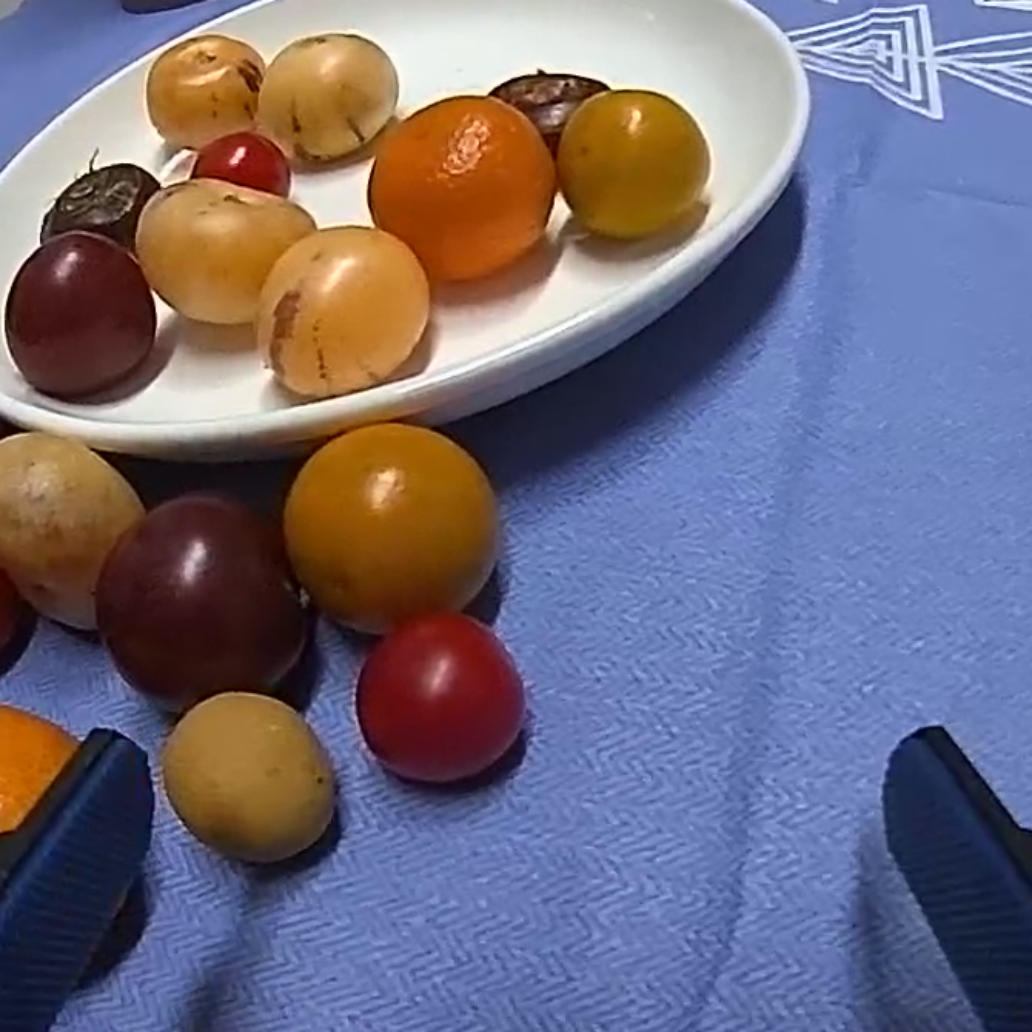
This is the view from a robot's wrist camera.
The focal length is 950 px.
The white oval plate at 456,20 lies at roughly 33 cm from the camera.
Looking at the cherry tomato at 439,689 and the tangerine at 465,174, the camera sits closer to the cherry tomato.
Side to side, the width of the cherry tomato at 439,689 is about 3 cm.
